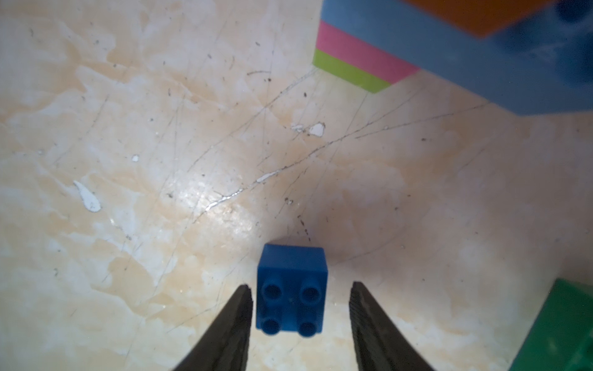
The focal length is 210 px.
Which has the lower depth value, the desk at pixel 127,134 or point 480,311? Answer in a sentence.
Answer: Of the desk at pixel 127,134 and point 480,311, the lower depth value goes to the desk at pixel 127,134.
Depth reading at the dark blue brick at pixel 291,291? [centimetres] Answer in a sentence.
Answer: Relative to the camera, the dark blue brick at pixel 291,291 sits at a depth of 9.4 cm.
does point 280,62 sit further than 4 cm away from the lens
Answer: Yes
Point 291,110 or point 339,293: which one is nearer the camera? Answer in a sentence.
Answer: Weighing point 291,110 against point 339,293 for camera distance, the nearer is point 291,110.
